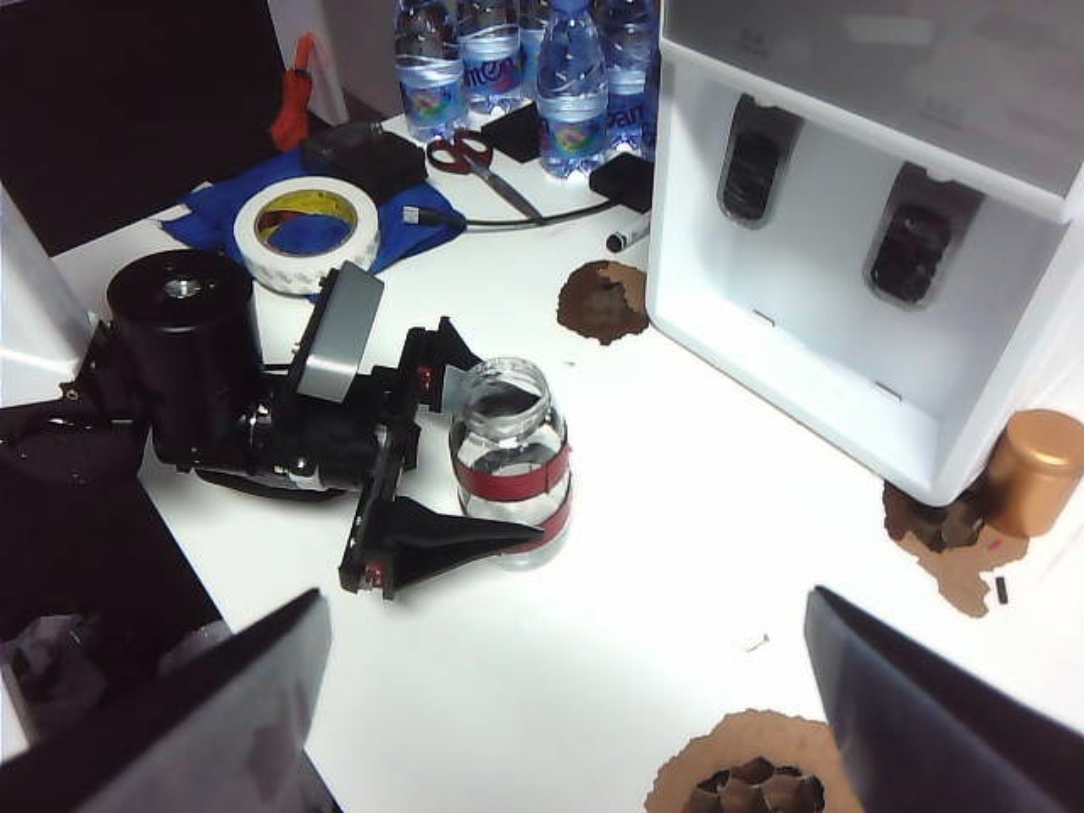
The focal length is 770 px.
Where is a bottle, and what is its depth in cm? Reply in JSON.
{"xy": [569, 58], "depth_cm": 68.3}
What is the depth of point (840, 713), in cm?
10.0
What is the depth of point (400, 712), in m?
0.41
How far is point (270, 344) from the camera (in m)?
0.61
